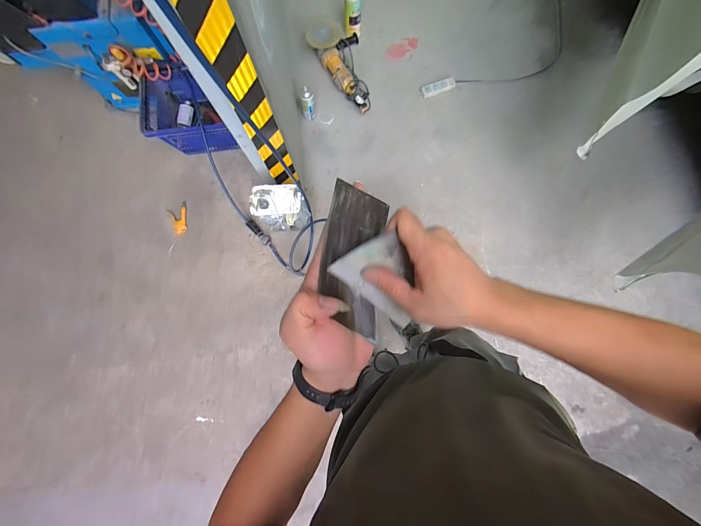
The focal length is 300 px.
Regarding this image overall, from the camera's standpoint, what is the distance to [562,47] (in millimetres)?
1506

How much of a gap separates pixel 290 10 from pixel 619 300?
81.70 inches

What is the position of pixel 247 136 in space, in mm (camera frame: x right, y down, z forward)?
(-343, -421, 1013)

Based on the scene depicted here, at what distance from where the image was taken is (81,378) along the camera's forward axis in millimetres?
1208

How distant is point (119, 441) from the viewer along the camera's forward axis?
117.9 cm

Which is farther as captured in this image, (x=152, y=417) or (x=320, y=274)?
(x=152, y=417)

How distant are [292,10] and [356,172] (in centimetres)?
91.9

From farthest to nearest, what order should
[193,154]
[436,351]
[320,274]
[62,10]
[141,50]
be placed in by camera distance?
1. [193,154]
2. [141,50]
3. [62,10]
4. [436,351]
5. [320,274]

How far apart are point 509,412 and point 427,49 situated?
74.10 inches

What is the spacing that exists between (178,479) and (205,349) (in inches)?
20.23

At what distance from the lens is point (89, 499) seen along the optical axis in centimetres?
112.2

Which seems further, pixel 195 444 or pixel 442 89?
pixel 442 89

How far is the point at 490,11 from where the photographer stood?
161.1cm

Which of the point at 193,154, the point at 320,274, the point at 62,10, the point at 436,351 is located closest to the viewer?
the point at 320,274

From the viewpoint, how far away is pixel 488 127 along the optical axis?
141.8 centimetres

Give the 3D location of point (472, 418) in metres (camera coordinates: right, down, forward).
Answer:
(0.117, 0.150, 0.292)

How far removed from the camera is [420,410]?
331 millimetres

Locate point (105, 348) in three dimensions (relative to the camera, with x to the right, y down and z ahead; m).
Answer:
(-1.014, 0.356, 1.259)

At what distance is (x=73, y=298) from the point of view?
1.322 metres

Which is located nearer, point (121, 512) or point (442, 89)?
point (121, 512)

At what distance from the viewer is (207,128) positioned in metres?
1.259

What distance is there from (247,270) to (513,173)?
134.0 centimetres

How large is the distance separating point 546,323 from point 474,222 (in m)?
1.178
